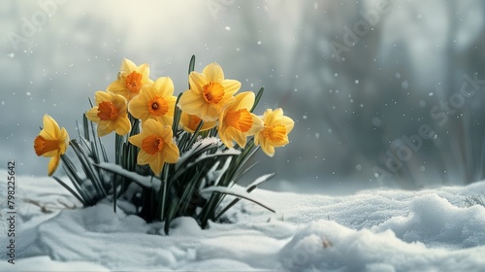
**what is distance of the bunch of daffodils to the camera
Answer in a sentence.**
The bunch of daffodils has a depth from the camera of 93.0 cm.

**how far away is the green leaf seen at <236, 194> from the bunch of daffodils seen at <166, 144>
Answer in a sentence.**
In the real scene, the bunch of daffodils seen at <166, 144> and the green leaf seen at <236, 194> are separated by 10.8 cm, point to point.

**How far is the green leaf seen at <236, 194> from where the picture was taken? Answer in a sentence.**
From where the picture was taken, the green leaf seen at <236, 194> is about 96.0 cm away.

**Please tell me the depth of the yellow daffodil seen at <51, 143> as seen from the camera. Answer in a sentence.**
The depth of the yellow daffodil seen at <51, 143> is 98.3 cm.

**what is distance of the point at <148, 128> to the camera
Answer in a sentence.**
The range from the camera to the point at <148, 128> is 93.1 cm.

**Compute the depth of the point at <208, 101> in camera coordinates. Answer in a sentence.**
The depth of the point at <208, 101> is 94.6 cm.

